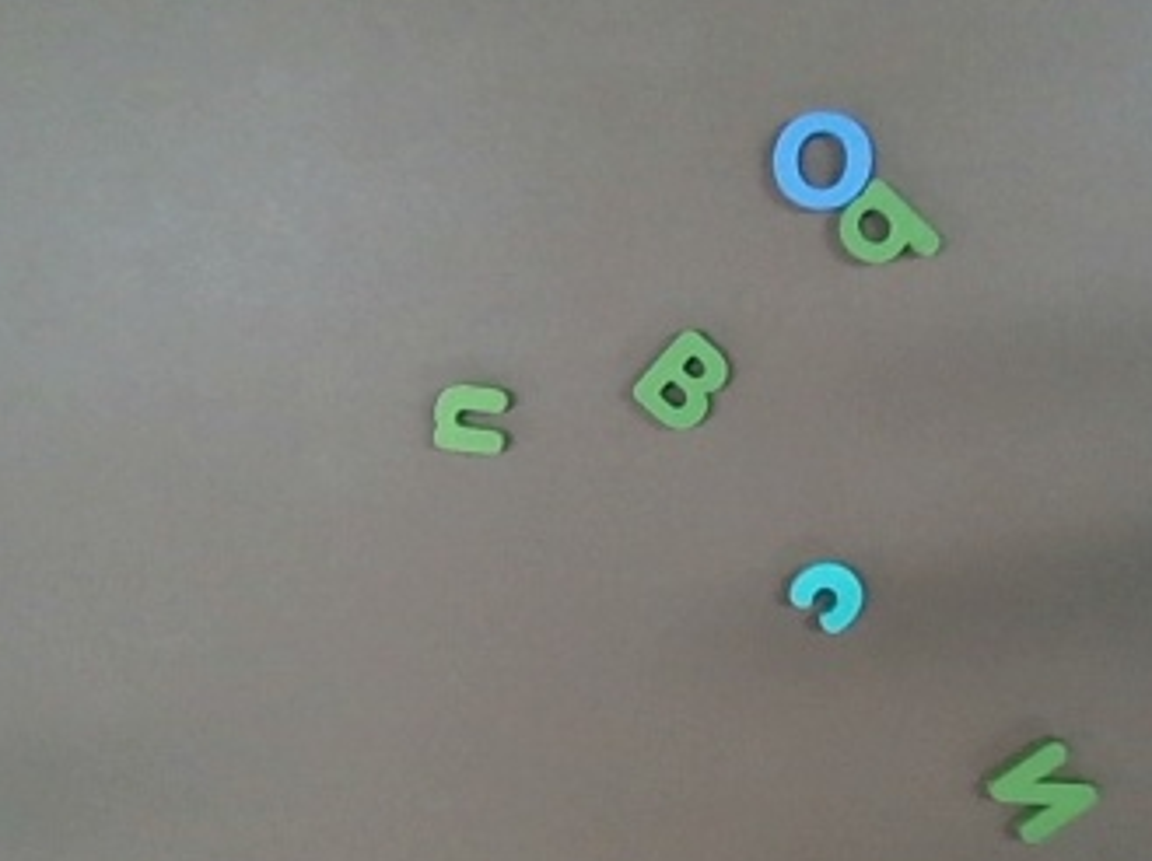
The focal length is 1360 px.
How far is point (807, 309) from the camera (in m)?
0.473
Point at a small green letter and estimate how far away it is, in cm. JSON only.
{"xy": [677, 390], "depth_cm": 47.9}
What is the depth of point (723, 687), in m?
0.499
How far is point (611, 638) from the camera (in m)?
0.494
